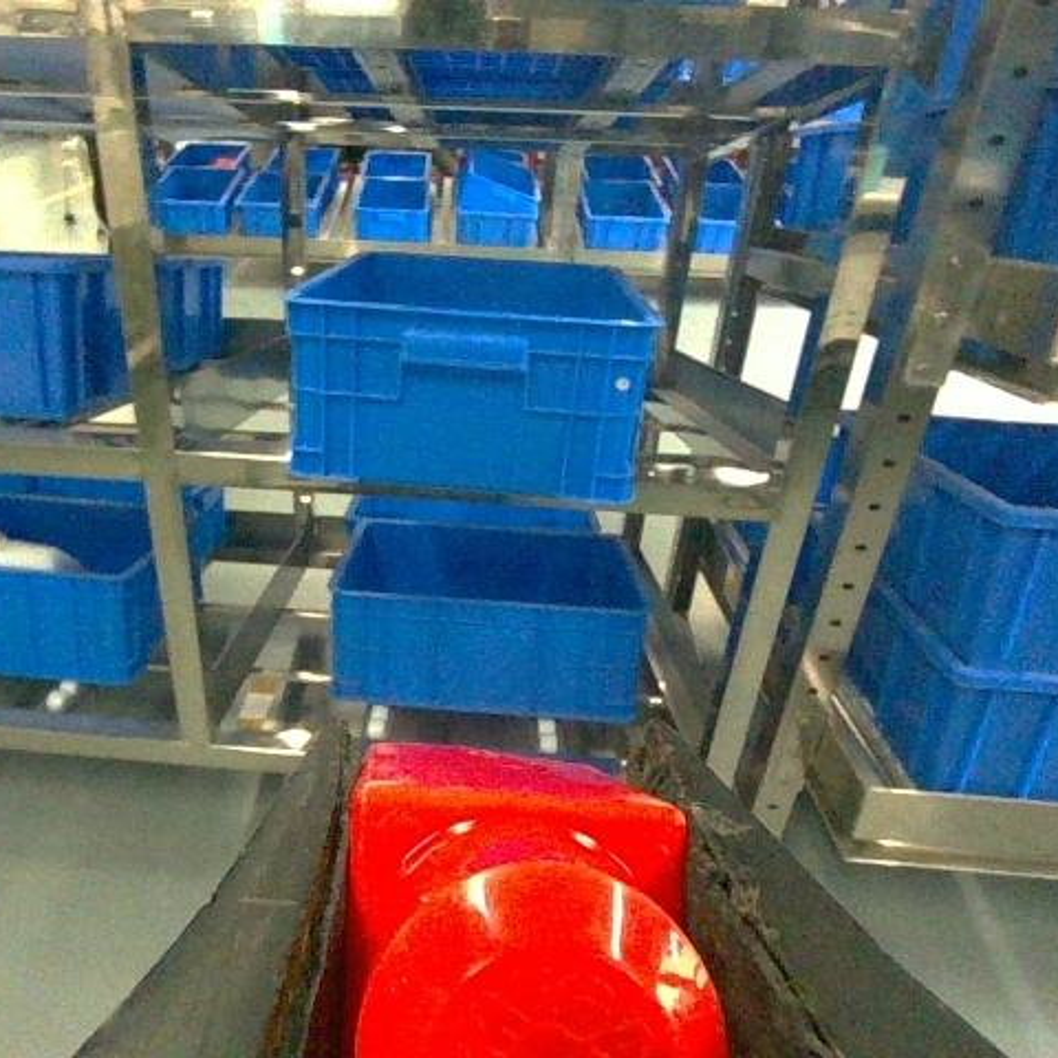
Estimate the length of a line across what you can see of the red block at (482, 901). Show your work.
Actual size ≈ 3.0 cm
Edges: (351, 901), (682, 901)
Size in pixels = 682 − 351 = 331 px
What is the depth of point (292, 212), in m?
1.481
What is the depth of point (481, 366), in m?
0.729
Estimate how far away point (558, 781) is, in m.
0.086
